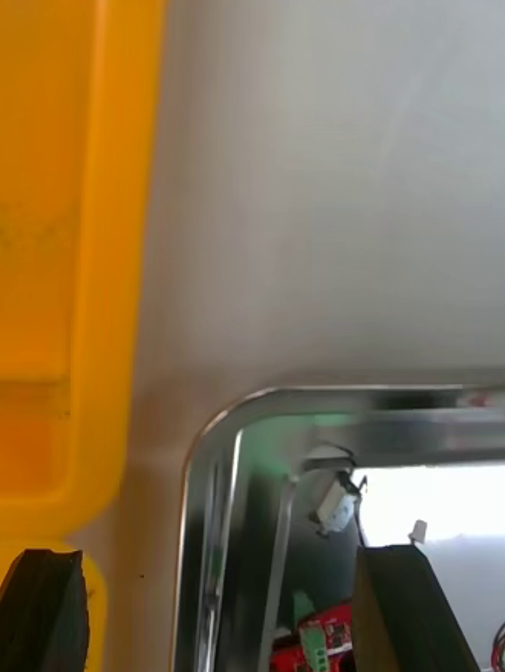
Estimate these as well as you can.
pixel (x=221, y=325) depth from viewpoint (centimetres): 25.0
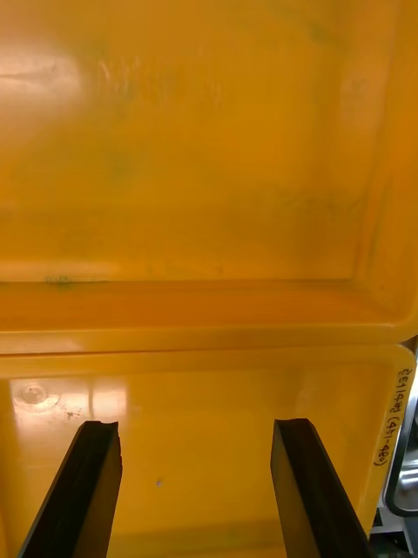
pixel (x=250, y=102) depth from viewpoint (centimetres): 22.5
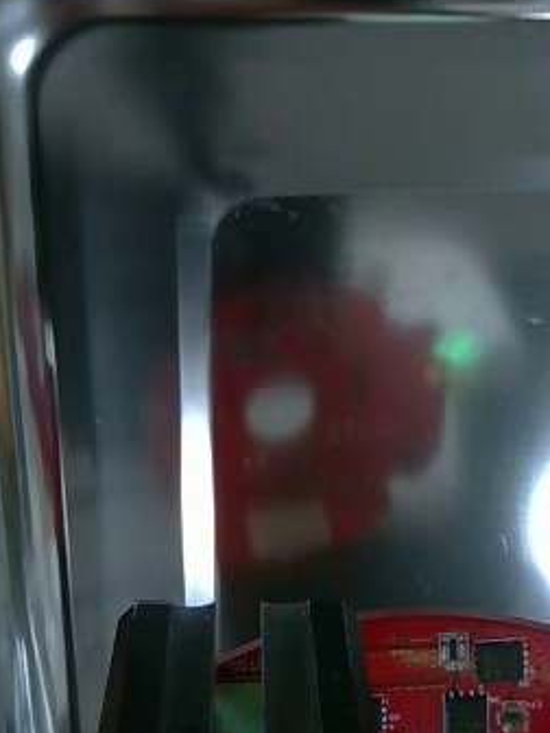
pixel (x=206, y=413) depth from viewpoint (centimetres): 16.1
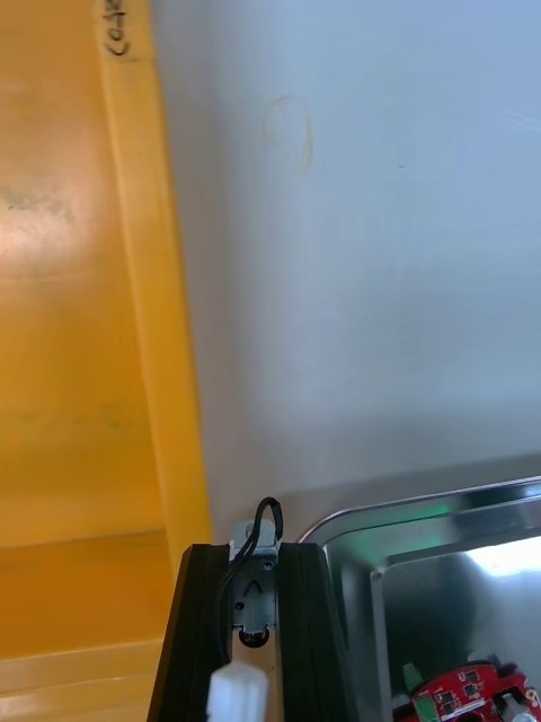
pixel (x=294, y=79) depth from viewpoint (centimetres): 19.6
